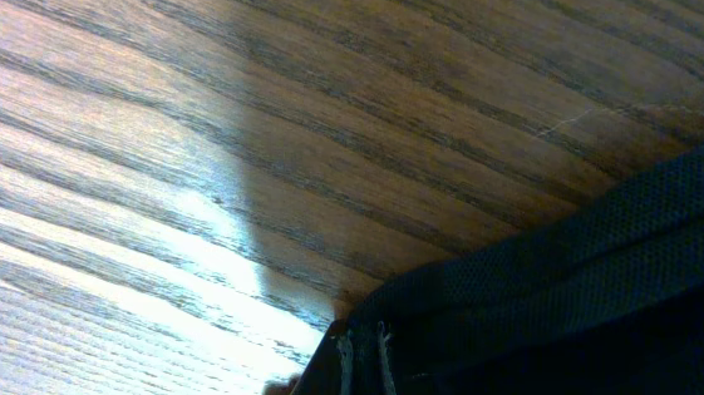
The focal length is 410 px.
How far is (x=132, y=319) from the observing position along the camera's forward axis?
10.1cm

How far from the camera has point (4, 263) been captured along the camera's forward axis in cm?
9.8

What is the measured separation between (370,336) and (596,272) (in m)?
0.05

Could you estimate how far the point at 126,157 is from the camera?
0.09 m

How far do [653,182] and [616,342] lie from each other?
0.03 m

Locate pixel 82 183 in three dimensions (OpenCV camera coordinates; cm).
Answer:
(-5.7, -0.3, 8.8)

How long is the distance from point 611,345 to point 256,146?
8.4cm

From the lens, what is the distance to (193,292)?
3.80 inches

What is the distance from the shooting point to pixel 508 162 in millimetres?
78

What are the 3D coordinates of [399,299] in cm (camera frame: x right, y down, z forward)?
(1.0, 2.2, 8.9)

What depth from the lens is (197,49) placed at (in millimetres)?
76

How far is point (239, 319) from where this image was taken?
98mm

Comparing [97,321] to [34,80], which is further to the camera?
[97,321]

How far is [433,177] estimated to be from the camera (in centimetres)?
8.1

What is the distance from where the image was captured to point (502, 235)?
0.277 feet

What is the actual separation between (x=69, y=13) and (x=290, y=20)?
0.133ft

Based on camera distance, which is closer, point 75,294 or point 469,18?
point 469,18

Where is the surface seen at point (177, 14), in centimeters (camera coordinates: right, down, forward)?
(-3.1, -3.3, 7.4)

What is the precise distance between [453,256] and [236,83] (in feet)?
0.18

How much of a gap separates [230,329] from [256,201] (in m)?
0.04

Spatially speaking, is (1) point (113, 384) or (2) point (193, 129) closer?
(2) point (193, 129)
